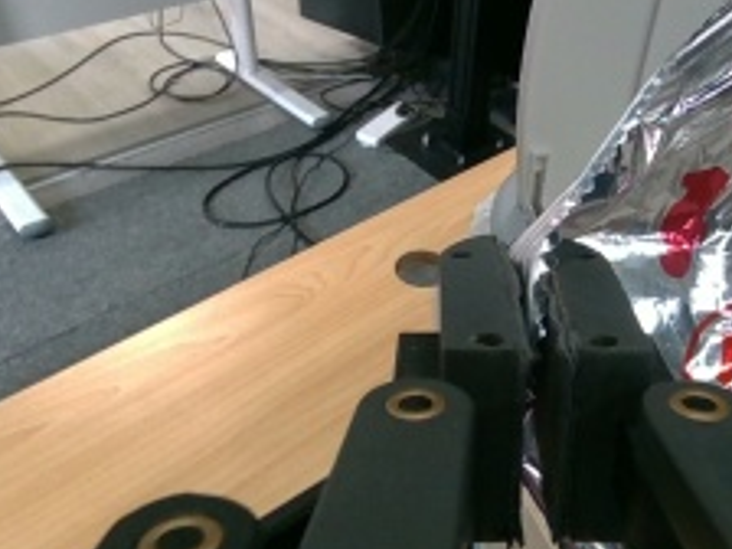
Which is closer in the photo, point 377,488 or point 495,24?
point 377,488

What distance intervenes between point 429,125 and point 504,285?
190.1 centimetres

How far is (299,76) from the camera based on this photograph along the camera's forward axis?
2.23 meters

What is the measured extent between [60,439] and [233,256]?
1.12 metres

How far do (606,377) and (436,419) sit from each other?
0.02m

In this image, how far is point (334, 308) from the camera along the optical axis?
1.941 feet

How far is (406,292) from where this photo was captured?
606mm

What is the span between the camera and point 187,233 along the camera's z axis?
1.67 metres

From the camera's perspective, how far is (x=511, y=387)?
0.08 metres

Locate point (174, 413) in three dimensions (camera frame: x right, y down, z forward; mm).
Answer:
(-131, 98, 516)

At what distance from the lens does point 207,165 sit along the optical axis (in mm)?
1872

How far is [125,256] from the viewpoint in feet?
5.29

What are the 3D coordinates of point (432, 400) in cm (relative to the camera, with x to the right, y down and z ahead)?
(0.7, 1.4, 7.7)

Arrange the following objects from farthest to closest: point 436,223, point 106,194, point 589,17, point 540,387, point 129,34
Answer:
point 129,34 → point 106,194 → point 436,223 → point 589,17 → point 540,387

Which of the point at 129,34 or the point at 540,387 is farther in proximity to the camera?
the point at 129,34

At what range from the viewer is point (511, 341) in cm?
8.5

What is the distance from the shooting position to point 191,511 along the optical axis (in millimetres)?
65

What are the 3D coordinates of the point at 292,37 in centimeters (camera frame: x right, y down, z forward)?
(-23.0, -77.8, 243.2)

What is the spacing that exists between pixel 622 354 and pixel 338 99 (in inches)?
83.01

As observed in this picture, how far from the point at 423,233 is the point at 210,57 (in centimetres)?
183.8

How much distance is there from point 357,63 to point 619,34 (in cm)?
210.9

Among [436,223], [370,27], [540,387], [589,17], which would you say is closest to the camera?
[540,387]
